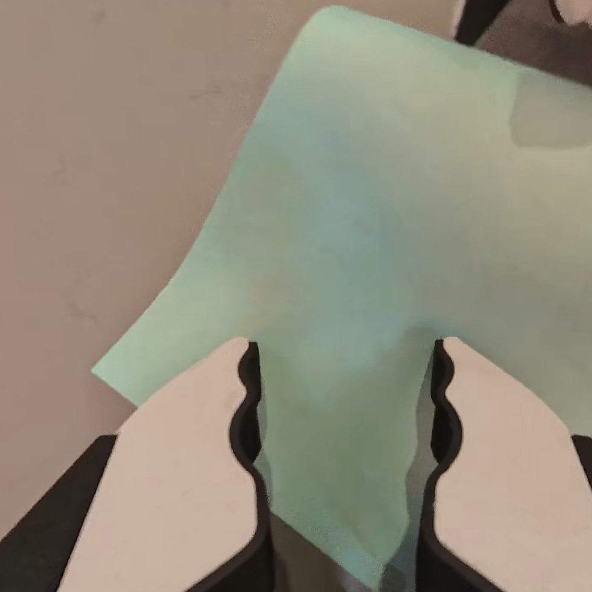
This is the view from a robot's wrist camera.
From this vantage point, how far off is the mint-green square paper sheet at (462, 277) in centimetres? Reply in plain English.
Answer:
Roughly 15 cm from the viewpoint.
How much more depth does pixel (18, 170) have than pixel (326, 498) in centimetres? Reply in plain English.
Answer:
Pixel (18, 170) is farther by 3 cm.
What distance separates pixel (526, 263) from the mint-green square paper sheet at (462, 277) in centimetres? Reply in plain English.
Answer:
Looks like 2 cm.
